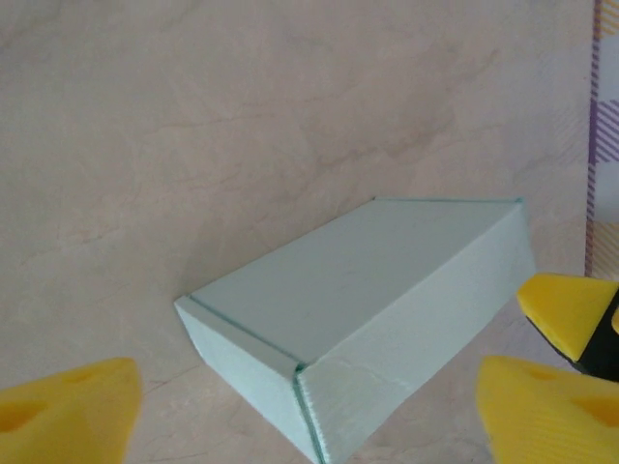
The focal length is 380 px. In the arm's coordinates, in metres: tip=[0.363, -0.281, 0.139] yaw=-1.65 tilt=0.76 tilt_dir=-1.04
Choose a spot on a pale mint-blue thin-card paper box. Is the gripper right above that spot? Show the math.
Pale mint-blue thin-card paper box: at (325, 331)
Where the gripper would land: (158, 296)
Gap right in the image ≈ 0.026 m
Gap up in the image ≈ 0.000 m
Image right, in the arm's axes = (cos(yaw), sin(yaw)) = (cos(-1.65), sin(-1.65)) = (-0.079, -0.997)
Image up, in the arm's axes = (-sin(yaw), cos(yaw)) = (0.997, -0.079)
Move = gap right × image right + gap up × image up = 0.026 × (-0.079, -0.997) + 0.000 × (0.997, -0.079) = (-0.002, -0.026) m
New position = tip + move = (0.363, -0.281) + (-0.002, -0.026) = (0.361, -0.307) m
Length of the move = √((-0.002)² + (-0.026)²) = 0.026 m
Lined up (within 0.02 m)? 0.026 ≥ 0.02, so no
